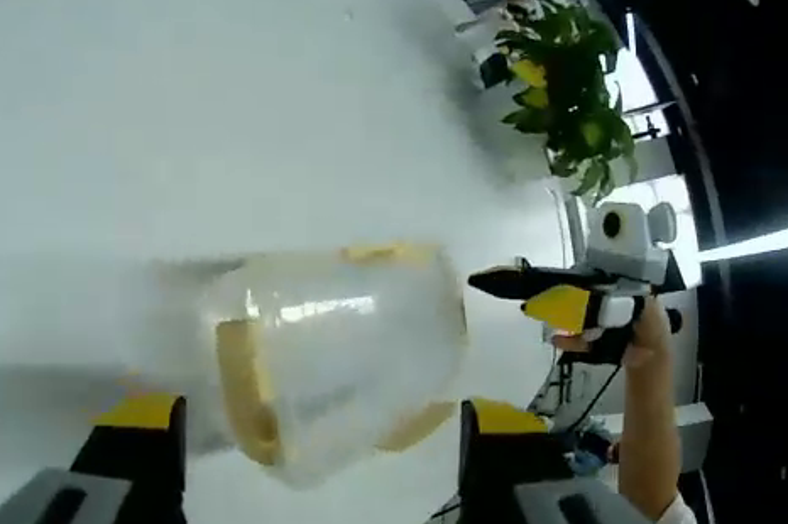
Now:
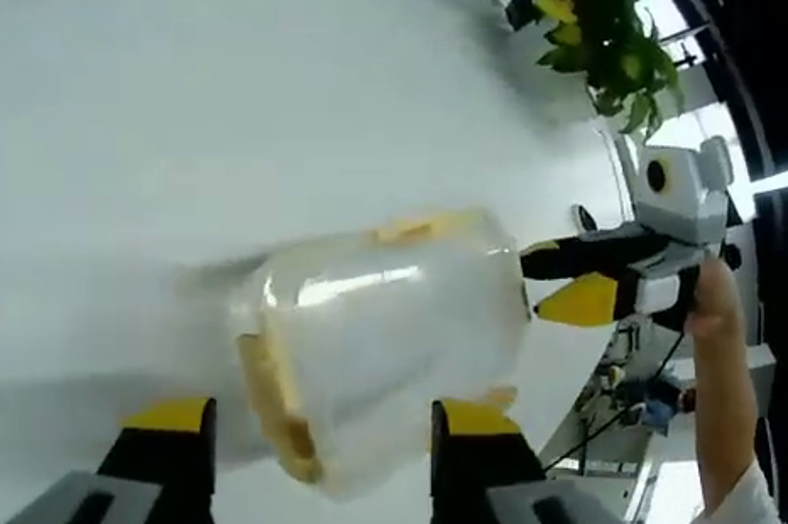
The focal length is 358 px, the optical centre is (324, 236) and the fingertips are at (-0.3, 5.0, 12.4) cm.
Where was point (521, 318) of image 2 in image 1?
[464, 338]
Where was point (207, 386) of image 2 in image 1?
[177, 382]
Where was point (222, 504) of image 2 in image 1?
[190, 500]
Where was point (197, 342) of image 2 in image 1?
[170, 338]
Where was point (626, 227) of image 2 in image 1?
[576, 268]
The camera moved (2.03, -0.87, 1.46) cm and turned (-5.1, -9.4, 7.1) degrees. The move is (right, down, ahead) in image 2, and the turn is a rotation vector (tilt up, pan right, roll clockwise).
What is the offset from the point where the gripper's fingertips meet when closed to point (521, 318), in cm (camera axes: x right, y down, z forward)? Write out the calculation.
Match in image 1: (464, 338)
Lens distortion: too large to triangulate
Depth ≈ 21.3 cm
Right of the camera ≈ 13.5 cm
Down from the camera ≈ 5.6 cm
Offset = (right, down, depth) - fingertips = (13.5, 5.6, 21.3) - (-0.3, 5.0, 12.4) = (13.8, 0.6, 8.9) cm
Would closing now pinch that exact spot? no
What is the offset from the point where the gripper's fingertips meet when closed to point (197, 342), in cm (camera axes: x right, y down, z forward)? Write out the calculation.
Match in image 1: (170, 338)
Lens distortion: noticeable, but triangulation still works here
With the camera's turn undone = (170, 338) rotated by (5.1, 9.4, -7.1) degrees = (249, 313)
Shift in x = 249 - 197 = 52 px
Pixels from centre = 249 - 324 = -75 px
Depth = (focal length × move right - pixels from centre × move ahead) / shift = (358 × 2.03 - (-75) × 1.46) / 52 = (726.74 - (-109.5)) / 52 = 836.24 / 52 = 16.1 cm
Right of the camera ≈ -6.2 cm
Down from the camera ≈ 5.1 cm
Offset = (right, down, depth) - fingertips = (-6.2, 5.1, 16.1) - (-0.3, 5.0, 12.4) = (-5.9, 0.1, 3.7) cm
Would closing now pinch that exact spot? no
